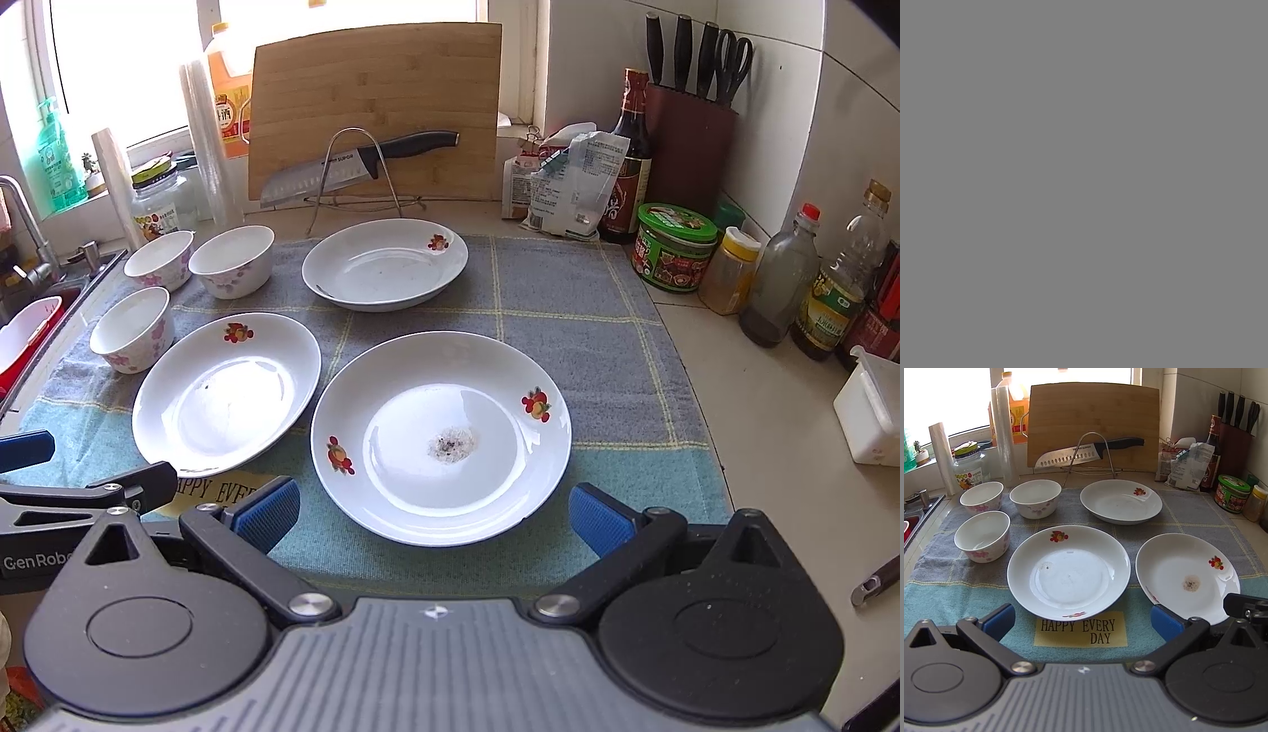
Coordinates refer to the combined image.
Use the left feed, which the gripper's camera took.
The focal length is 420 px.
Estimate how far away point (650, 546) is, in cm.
7.0
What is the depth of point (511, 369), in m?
0.325
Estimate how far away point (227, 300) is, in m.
0.449
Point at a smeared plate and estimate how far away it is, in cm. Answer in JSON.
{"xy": [442, 436], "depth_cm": 30.6}
